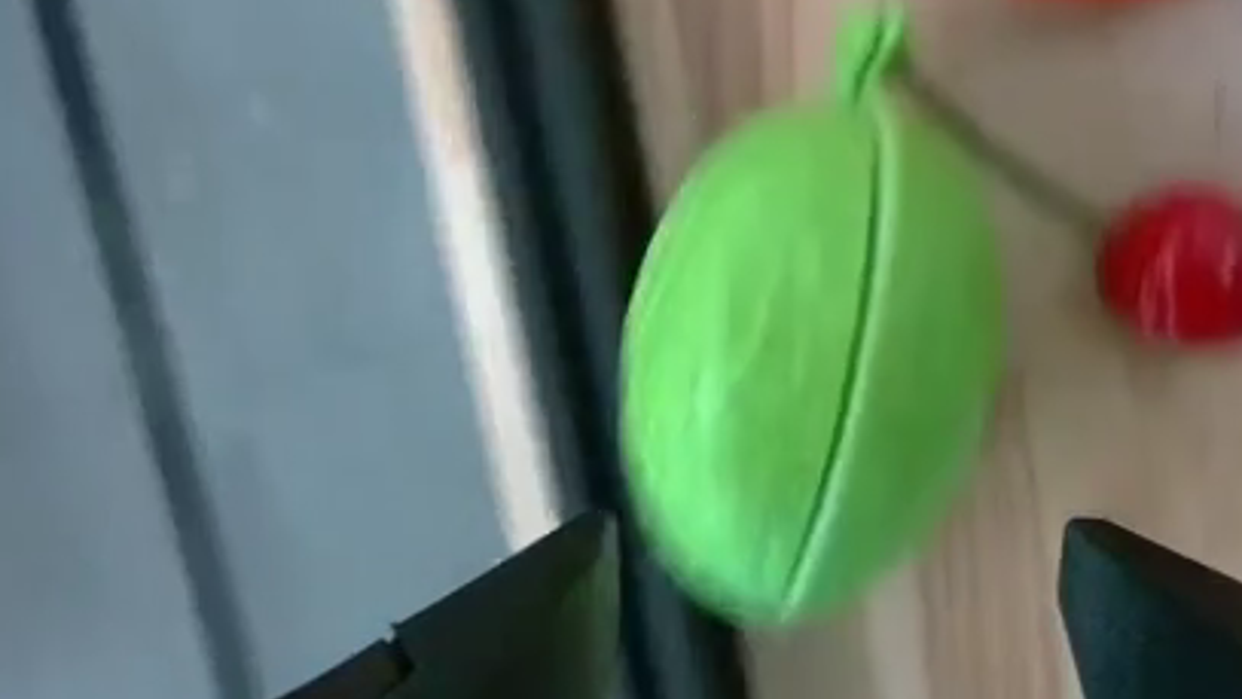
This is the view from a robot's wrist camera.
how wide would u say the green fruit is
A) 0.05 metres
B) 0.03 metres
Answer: A
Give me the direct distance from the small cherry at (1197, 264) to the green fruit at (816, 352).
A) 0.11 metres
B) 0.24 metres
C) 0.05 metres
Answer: C
